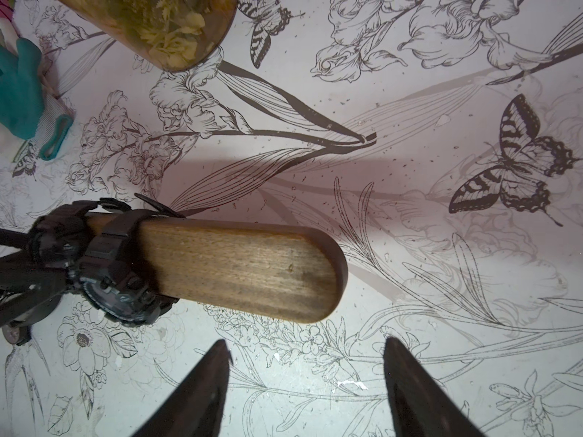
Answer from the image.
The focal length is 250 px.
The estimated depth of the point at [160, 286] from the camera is 17 cm.
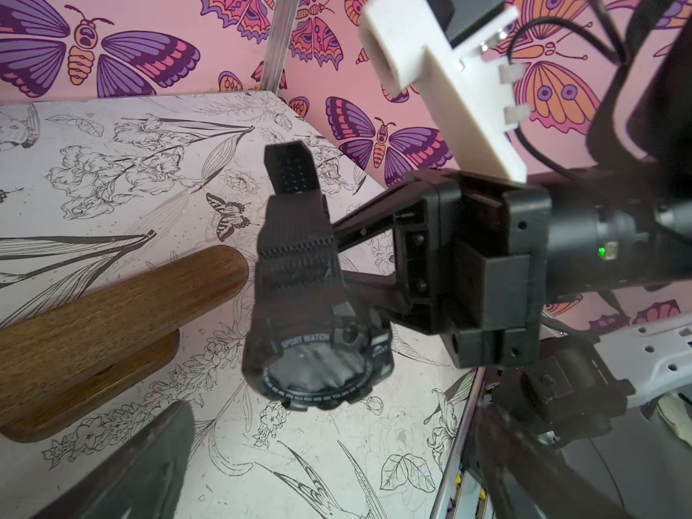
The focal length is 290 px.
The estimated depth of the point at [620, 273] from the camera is 13 cm.
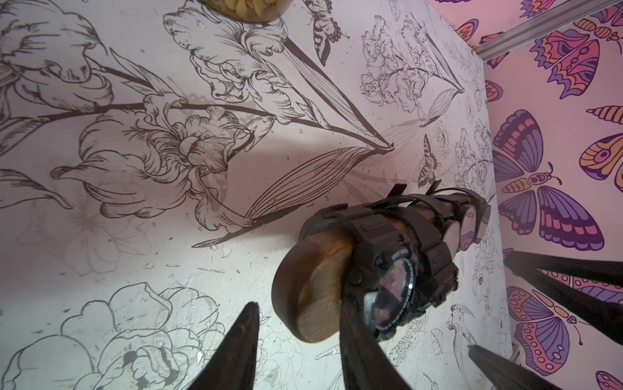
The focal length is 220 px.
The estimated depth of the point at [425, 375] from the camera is 31 cm.
